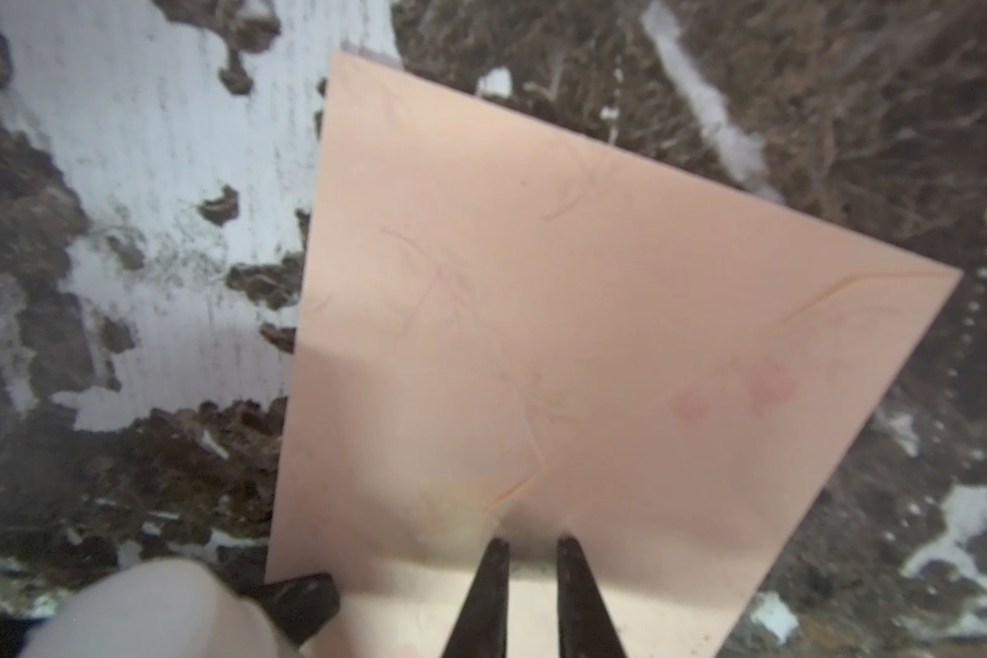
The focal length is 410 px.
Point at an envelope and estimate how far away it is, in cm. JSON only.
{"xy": [605, 352], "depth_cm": 8.0}
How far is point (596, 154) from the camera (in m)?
0.07
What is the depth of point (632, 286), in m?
0.08
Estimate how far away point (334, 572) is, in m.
0.10
